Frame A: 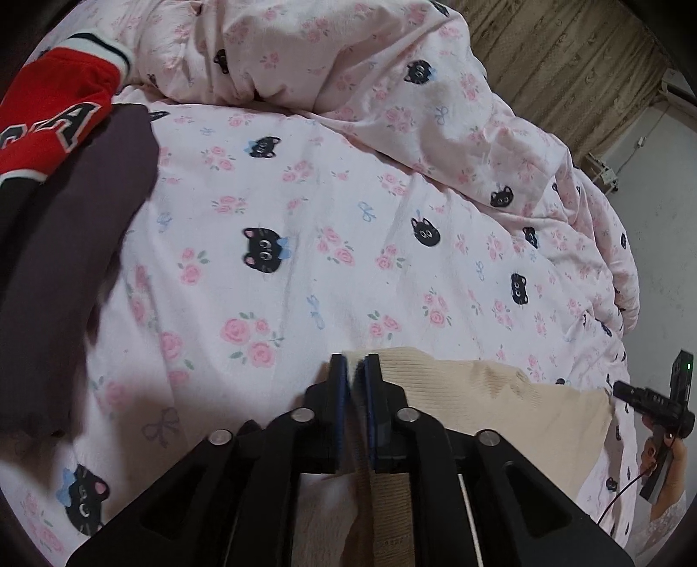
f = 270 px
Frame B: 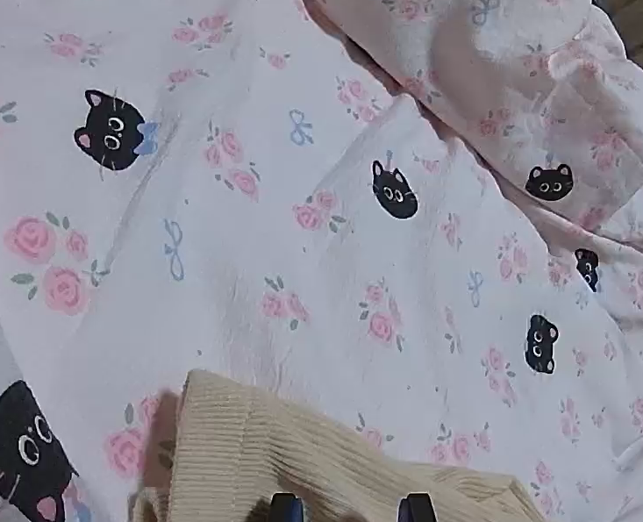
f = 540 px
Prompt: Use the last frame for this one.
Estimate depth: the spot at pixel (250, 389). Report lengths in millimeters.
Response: 127

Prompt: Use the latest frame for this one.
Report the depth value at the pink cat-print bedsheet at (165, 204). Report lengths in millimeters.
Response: 163

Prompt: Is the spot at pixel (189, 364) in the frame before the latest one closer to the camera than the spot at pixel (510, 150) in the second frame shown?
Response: Yes.

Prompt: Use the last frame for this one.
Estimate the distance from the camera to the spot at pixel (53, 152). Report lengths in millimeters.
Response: 144

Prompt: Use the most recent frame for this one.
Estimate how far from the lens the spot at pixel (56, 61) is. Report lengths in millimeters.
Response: 165

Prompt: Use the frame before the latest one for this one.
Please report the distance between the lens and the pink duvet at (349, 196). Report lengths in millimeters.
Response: 202

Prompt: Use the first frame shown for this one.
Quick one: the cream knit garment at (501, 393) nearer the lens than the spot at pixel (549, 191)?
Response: Yes.

